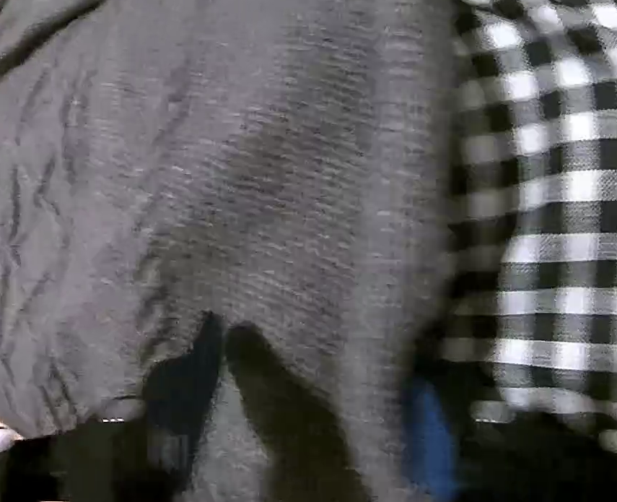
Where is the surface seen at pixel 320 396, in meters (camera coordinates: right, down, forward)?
(0.003, 0.035, 0.104)

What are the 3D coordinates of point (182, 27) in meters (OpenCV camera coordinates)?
(-0.060, -0.106, 0.188)

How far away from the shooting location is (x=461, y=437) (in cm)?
7.6

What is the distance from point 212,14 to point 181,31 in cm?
2.0

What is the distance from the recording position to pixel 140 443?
74 mm

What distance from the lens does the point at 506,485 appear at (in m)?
0.064

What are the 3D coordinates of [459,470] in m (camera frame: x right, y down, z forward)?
(0.027, 0.040, 0.070)

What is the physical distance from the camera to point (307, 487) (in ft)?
0.320

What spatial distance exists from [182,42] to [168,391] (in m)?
0.159

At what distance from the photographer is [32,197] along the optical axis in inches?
8.56

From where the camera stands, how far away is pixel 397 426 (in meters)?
0.091

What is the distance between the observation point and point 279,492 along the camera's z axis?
0.100 m

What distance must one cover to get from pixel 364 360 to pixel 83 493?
65mm

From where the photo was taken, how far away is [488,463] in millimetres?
70

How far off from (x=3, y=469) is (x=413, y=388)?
88 millimetres

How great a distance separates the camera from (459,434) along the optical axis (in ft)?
0.251

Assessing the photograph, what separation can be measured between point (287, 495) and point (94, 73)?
23.4cm
